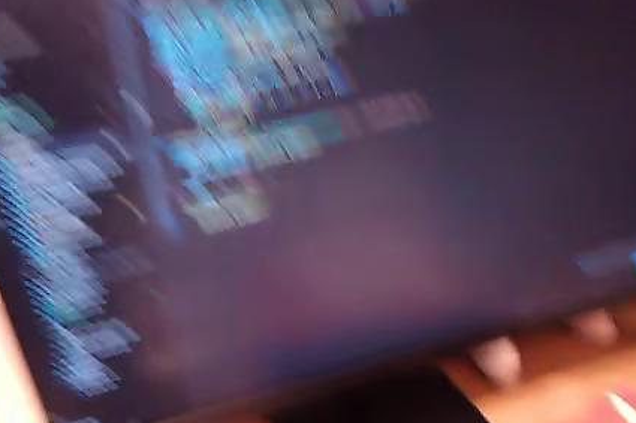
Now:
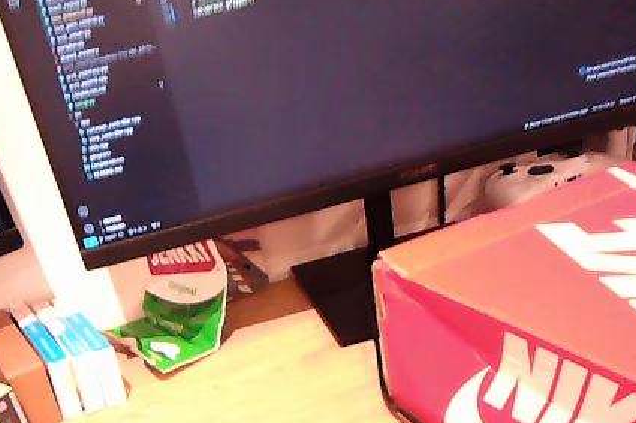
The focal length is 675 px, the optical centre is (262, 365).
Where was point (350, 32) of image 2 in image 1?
[353, 241]
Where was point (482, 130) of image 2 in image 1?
[473, 324]
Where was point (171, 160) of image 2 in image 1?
[156, 369]
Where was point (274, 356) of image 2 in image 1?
out of view
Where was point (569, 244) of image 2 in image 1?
out of view
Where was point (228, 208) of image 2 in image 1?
[214, 409]
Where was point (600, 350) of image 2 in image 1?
out of view
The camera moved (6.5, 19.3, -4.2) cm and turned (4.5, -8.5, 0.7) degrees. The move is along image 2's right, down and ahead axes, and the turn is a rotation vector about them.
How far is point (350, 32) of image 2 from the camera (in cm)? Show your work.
Match in image 1: (353, 241)
Lens distortion: small
With the camera's turn undone = (353, 241) rotated by (-4.5, 8.5, -0.7) degrees = (455, 290)
Shift in y = 290 - 32 = 258 px
Pixels from centre = 290 - 365 = -75 px
Depth = (focal length * move down - pixels from centre * move ahead) / shift = (675 * 19.3 - (-75) * (-4.2)) / 258 = (13027.5 - 315) / 258 = 12712.5 / 258 = 49.3 cm
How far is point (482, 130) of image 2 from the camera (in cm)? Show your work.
Match in image 1: (473, 324)
Lens distortion: small
With the camera's turn undone = (473, 324) rotated by (-4.5, 8.5, -0.7) degrees = (588, 373)
Shift in y = 373 - 130 = 243 px
Pixels from centre = 373 - 365 = 8 px
Depth = (focal length * move down - pixels from centre * move ahead) / shift = (675 * 19.3 - 8 * (-4.2)) / 243 = (13027.5 - (-33.6)) / 243 = 13061.1 / 243 = 53.7 cm
